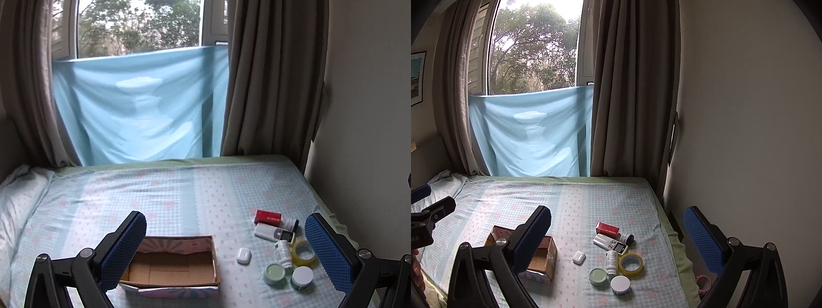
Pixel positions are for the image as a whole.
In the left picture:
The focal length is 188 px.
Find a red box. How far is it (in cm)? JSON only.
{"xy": [268, 216], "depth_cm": 75.1}
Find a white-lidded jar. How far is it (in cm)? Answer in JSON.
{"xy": [302, 277], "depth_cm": 51.2}
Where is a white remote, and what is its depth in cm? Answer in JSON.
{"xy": [274, 233], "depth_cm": 71.0}
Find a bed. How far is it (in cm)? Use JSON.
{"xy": [196, 193], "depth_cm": 93.7}
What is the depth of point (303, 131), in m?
1.196
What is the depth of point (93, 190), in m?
0.915
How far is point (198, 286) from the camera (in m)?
0.446
